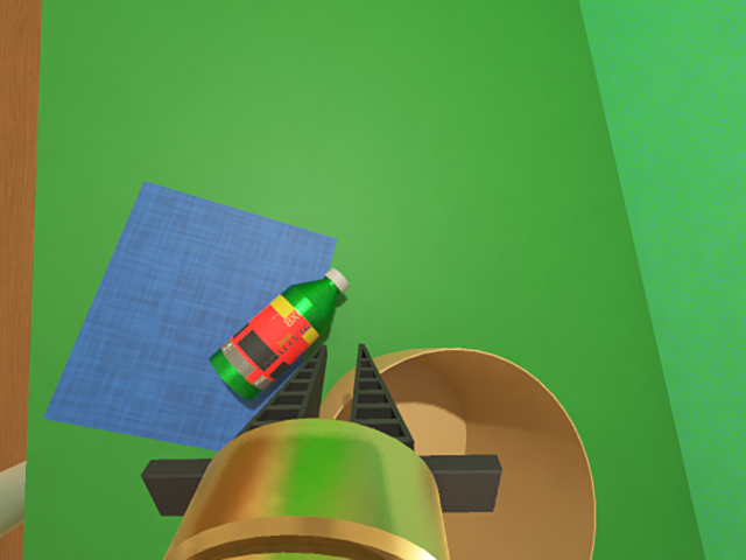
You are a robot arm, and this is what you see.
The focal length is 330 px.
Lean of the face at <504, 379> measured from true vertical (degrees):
3
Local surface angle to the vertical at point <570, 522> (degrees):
1
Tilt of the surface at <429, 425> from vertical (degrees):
90
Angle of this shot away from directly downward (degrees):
15
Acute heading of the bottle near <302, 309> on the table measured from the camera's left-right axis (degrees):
45
